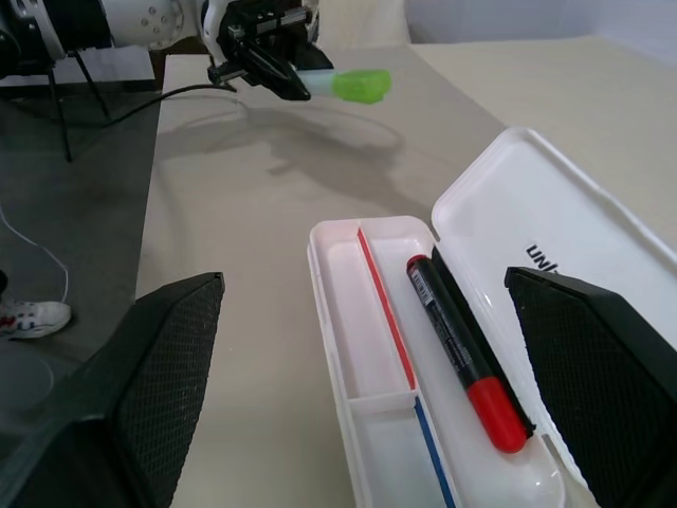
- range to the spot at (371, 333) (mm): 253
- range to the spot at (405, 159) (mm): 416
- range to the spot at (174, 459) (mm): 70
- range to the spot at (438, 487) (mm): 189
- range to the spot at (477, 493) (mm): 187
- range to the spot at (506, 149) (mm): 276
